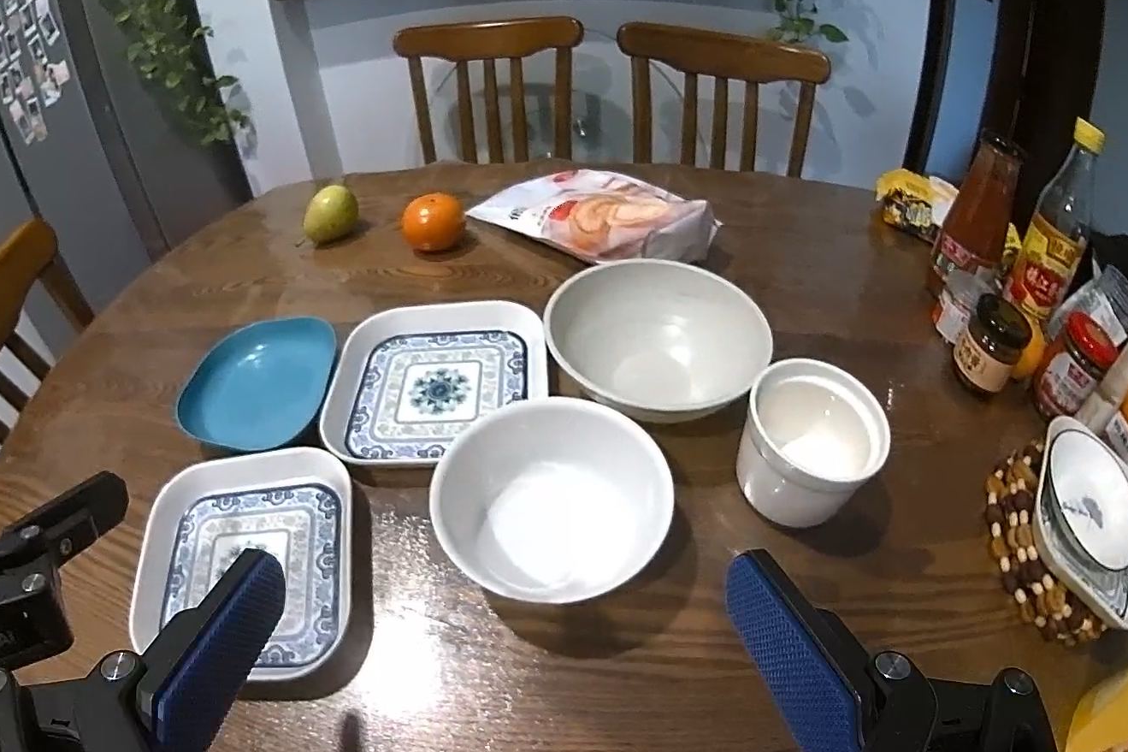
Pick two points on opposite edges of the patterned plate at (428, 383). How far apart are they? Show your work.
True size ≈ 11.9 cm
Opposite edges: (356, 397), (527, 393)
Size in pixels = √((527 - 356)² + (397 - 393)²) = 171 px
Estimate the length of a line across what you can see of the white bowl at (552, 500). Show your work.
True size ≈ 11.4 cm
Opposite edges: (429, 500), (673, 500)
Size in pixels = 673 - 429 = 244 px
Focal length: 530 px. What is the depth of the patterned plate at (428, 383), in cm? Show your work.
Distance from the camera = focal length · true size / size in pixels = 530 · 11.9 / 171 = 36.9 cm
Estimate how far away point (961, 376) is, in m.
0.309
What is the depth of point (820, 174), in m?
1.223
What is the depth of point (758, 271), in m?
0.428
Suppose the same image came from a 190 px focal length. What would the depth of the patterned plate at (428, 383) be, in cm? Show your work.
Distance from the camera = focal length · true size / size in pixels = 190 · 11.9 / 171 = 13.2 cm
